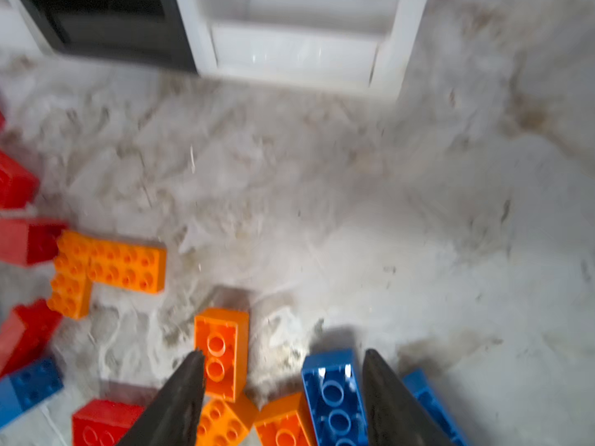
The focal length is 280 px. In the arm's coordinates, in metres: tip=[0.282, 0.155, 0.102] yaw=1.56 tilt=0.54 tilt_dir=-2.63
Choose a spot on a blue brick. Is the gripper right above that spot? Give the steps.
Blue brick: pixel (336, 394)
Spot straight below the gripper: (322, 287)
Offset right in the image ~ 0.012 m
Offset up in the image ~ -0.053 m
Image right, in the arm's axes = (cos(yaw), sin(yaw)) = (cos(1.56), sin(1.56)) = (0.011, 1.000)
Image up, in the arm's axes = (-sin(yaw), cos(yaw)) = (-1.000, 0.011)
Move = offset right * image right + offset up * image up = 0.012 * (0.011, 1.000) + (-0.053) * (-1.000, 0.011) = (0.053, 0.011) m
Target = tip + move = (0.282, 0.155) + (0.053, 0.011) = (0.335, 0.166) m
Distance to move = sqrt(0.053**2 + 0.011**2) = 0.054 m
Lined up (within 0.02 m)? 0.054 >= 0.02, so no
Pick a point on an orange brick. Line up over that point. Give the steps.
Orange brick: pixel (222, 349)
Spot straight below the gripper: (322, 287)
Offset right in the image ~ -0.062 m
Offset up in the image ~ -0.037 m
Image right, in the arm's axes = (cos(yaw), sin(yaw)) = (cos(1.56), sin(1.56)) = (0.011, 1.000)
Image up, in the arm's axes = (-sin(yaw), cos(yaw)) = (-1.000, 0.011)
Move = offset right * image right + offset up * image up = -0.062 * (0.011, 1.000) + (-0.037) * (-1.000, 0.011) = (0.036, -0.062) m
Target = tip + move = (0.282, 0.155) + (0.036, -0.062) = (0.318, 0.093) m
Distance to move = sqrt(0.036**2 + (-0.062)**2) = 0.072 m
Lined up before the move (within 0.02 m)? 0.072 >= 0.02, so no
